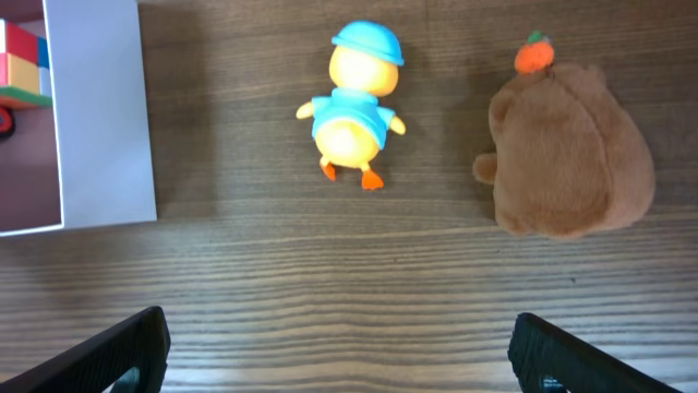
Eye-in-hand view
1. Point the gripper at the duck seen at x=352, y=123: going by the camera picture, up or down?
up
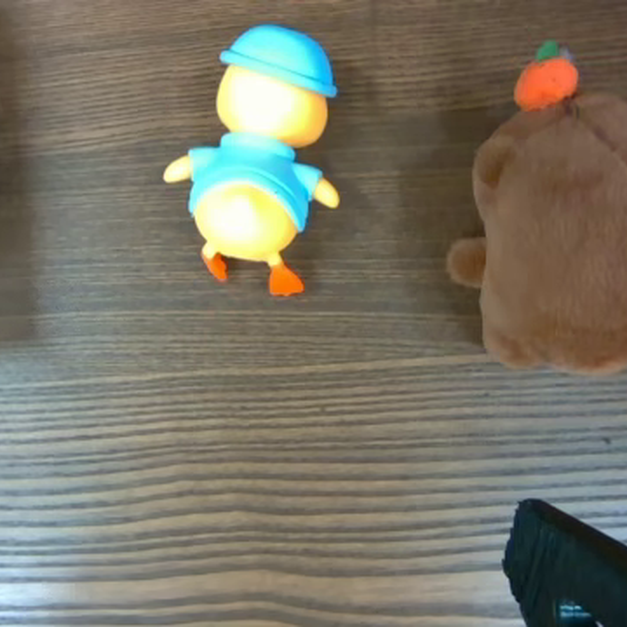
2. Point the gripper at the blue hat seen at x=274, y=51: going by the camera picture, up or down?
up
